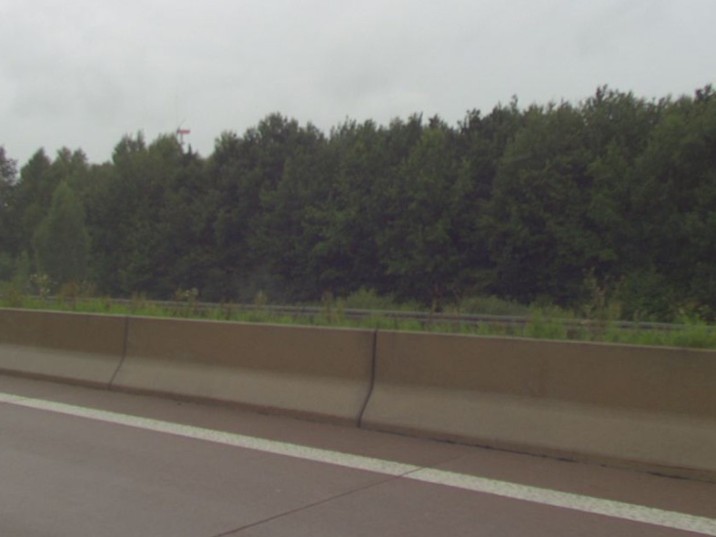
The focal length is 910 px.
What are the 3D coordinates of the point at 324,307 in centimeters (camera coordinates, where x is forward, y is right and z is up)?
(872, -32, -36)

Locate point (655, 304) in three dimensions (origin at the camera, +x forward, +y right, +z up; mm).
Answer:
(53250, 17093, -1991)

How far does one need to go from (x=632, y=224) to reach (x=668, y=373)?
51629 mm

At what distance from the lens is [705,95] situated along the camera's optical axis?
207 feet

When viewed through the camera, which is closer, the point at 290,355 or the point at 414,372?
the point at 414,372

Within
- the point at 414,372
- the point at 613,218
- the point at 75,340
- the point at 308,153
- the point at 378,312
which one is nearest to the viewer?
the point at 414,372

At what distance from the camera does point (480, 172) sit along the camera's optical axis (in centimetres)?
6615

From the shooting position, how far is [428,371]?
24.6 ft

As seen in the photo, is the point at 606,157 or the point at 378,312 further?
the point at 606,157

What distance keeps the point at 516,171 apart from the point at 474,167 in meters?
6.44

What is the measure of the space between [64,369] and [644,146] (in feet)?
183

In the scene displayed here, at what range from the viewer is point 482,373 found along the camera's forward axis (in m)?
7.16

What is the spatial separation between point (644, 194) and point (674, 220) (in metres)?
2.30

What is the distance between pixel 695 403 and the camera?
611 centimetres

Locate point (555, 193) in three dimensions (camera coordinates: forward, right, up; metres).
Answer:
(58.18, 12.52, 4.63)

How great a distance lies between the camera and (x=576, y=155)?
202 ft

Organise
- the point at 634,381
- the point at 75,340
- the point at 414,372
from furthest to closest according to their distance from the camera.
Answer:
the point at 75,340 → the point at 414,372 → the point at 634,381

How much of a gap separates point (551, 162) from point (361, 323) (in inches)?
2107

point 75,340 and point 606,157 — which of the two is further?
point 606,157

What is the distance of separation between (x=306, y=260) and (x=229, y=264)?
11984 mm

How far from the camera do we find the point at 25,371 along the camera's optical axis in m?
10.9

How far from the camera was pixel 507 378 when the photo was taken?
276 inches

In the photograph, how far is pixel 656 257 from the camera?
54.2 meters
